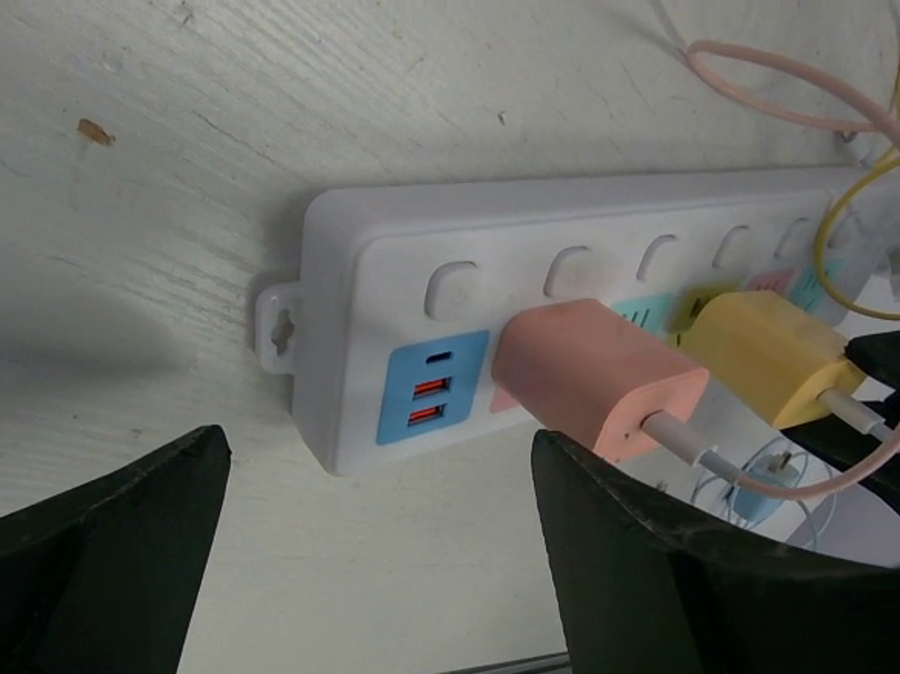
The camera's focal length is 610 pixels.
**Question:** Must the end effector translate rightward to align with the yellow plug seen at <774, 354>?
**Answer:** Yep

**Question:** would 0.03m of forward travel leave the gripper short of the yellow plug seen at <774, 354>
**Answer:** Yep

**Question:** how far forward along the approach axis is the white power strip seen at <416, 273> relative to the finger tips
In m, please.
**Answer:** 0.030m

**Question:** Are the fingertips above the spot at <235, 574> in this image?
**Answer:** Yep

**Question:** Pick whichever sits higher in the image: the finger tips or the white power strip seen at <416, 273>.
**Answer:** The white power strip seen at <416, 273>

